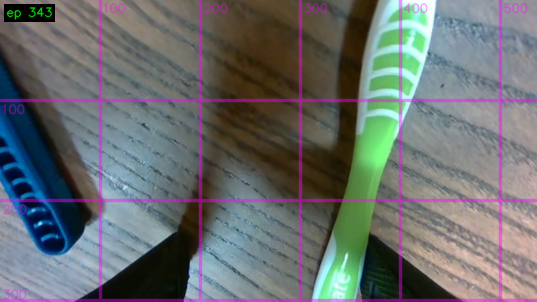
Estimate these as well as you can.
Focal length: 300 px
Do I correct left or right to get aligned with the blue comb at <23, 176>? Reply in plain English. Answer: Left, judging by the image.
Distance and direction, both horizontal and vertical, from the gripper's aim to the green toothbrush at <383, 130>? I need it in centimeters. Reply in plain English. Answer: Move 2.9 centimetres to the right and 4.1 centimetres up.
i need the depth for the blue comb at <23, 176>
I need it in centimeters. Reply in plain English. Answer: It's roughly 7.9 centimetres from the lens.
